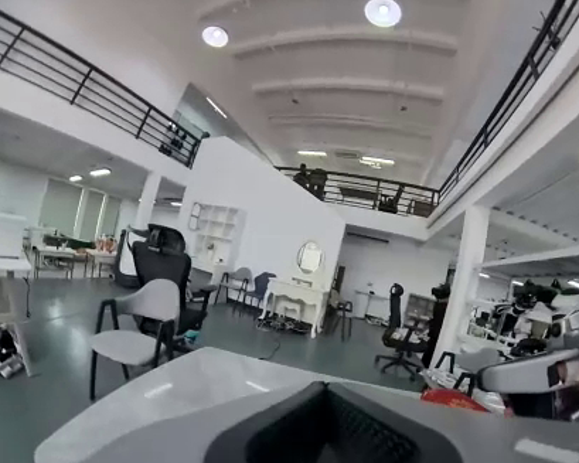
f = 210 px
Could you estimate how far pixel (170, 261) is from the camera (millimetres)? ~1445 mm
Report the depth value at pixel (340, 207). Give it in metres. ~5.237 m
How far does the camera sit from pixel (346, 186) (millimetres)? ~5942 mm
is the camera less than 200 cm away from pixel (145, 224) no
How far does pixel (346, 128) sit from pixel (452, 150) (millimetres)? ~3635 mm
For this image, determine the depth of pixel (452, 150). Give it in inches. ~195.1 in
